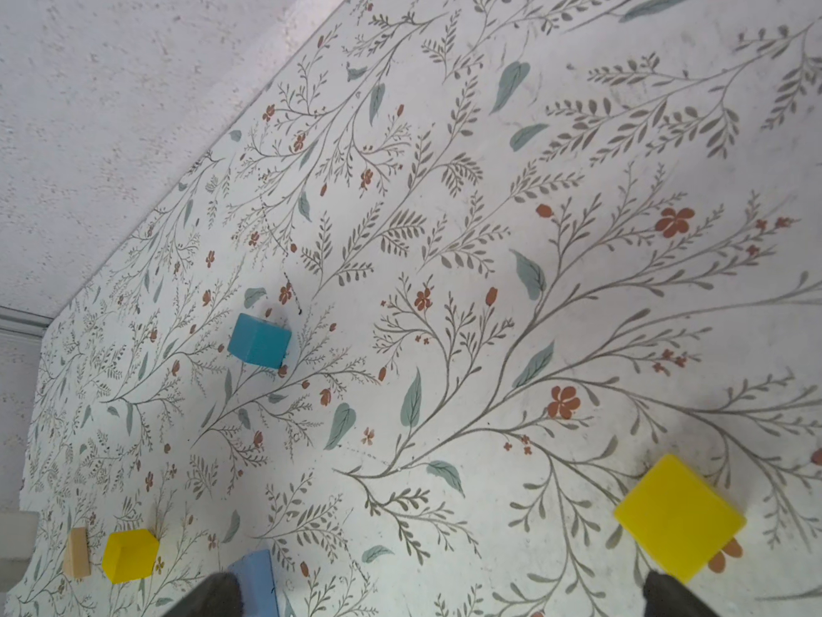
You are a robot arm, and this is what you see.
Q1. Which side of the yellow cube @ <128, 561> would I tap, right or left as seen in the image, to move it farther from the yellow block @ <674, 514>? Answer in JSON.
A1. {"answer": "right"}

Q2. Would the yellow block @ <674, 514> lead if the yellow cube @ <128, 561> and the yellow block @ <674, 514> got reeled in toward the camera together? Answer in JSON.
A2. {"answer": "yes"}

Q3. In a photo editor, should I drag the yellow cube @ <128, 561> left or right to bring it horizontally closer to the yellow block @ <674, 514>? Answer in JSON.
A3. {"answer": "right"}

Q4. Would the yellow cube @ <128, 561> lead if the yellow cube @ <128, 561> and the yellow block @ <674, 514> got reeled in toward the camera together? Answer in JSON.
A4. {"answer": "no"}

